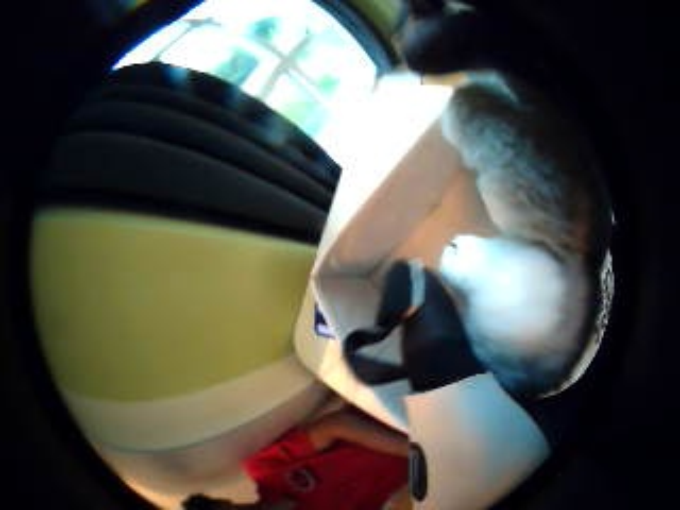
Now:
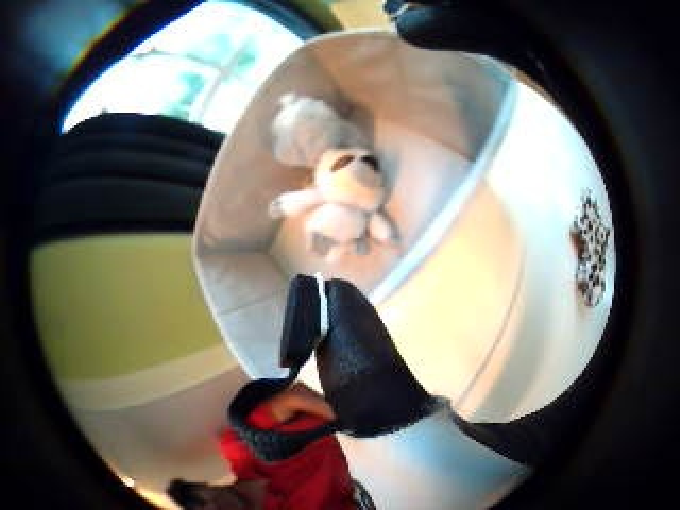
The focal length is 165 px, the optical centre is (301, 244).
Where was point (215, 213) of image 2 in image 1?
[347, 245]
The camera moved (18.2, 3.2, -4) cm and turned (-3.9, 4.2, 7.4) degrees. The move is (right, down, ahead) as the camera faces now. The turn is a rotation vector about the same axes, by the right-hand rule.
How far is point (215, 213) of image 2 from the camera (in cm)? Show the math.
In image 1: (347, 245)
Lens distortion: too large to triangulate
Depth: about 24.7 cm
